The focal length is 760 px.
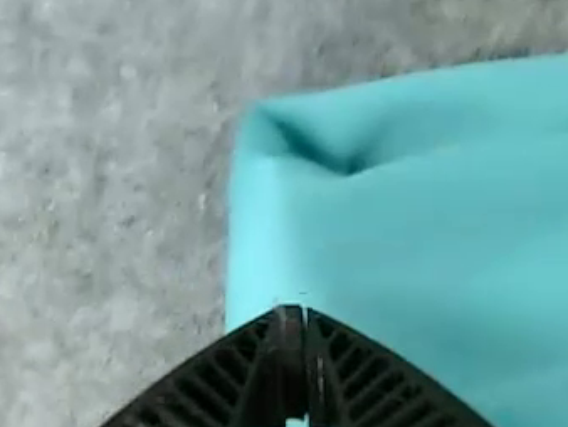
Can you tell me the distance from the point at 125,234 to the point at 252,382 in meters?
0.077

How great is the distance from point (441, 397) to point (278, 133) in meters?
0.079

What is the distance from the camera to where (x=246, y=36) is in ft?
0.538

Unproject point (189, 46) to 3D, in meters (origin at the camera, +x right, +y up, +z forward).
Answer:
(-0.020, 0.036, 0.165)

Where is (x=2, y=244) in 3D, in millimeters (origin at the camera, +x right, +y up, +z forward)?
(-64, -7, 178)

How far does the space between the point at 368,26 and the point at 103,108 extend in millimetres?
60

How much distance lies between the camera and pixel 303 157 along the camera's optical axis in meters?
0.166

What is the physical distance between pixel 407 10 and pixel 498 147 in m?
0.035

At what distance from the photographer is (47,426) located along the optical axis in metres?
0.190

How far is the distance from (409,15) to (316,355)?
0.261 ft

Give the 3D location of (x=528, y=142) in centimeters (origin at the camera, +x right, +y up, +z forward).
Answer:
(5.3, 1.5, 16.3)

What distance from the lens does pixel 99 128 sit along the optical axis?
170 mm

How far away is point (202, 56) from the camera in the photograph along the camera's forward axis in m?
0.166

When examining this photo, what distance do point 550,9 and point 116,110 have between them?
3.77 inches

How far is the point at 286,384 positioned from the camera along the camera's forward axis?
12.0 centimetres

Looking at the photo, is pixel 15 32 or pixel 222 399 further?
pixel 15 32

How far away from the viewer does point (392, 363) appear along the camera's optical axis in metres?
0.111

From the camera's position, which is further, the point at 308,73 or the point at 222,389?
the point at 308,73

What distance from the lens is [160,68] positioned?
167 mm

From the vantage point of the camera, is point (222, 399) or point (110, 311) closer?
point (222, 399)

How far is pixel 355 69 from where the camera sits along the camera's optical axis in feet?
0.539
